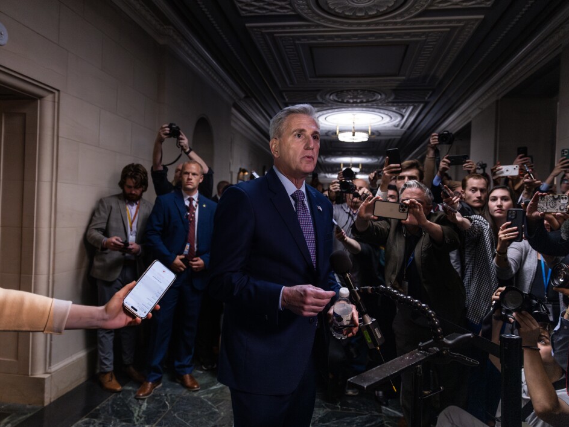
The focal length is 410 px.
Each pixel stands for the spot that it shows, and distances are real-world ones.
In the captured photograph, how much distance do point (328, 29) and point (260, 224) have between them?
13.5ft

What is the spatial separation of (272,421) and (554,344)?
1045 millimetres

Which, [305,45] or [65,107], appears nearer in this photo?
[65,107]

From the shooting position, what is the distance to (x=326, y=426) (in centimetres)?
259

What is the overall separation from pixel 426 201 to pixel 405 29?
3.32m

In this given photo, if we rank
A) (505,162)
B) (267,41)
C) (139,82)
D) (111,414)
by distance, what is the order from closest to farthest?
(111,414) < (139,82) < (267,41) < (505,162)

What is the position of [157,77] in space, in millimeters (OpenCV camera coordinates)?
(-1436, -1533, 4698)

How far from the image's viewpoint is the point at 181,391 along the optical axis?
3.08 meters

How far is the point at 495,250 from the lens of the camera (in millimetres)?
2535

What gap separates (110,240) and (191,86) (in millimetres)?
3045

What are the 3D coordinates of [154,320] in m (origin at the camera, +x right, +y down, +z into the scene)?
(-0.99, 0.81, 3.17)

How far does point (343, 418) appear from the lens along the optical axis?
2.69 metres

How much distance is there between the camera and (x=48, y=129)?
9.57 feet

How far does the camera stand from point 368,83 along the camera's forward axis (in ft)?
22.5

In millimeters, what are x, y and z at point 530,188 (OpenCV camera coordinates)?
(1770, -178, 2956)

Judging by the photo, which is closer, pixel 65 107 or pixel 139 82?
pixel 65 107

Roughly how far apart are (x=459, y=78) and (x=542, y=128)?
1541 mm

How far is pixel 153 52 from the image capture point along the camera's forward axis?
181 inches

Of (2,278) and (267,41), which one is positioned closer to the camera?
(2,278)

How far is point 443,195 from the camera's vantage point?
2.69 meters

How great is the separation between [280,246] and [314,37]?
4326 mm

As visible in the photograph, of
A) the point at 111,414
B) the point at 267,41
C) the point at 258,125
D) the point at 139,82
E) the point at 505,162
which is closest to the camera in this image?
the point at 111,414

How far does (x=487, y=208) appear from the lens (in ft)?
9.82
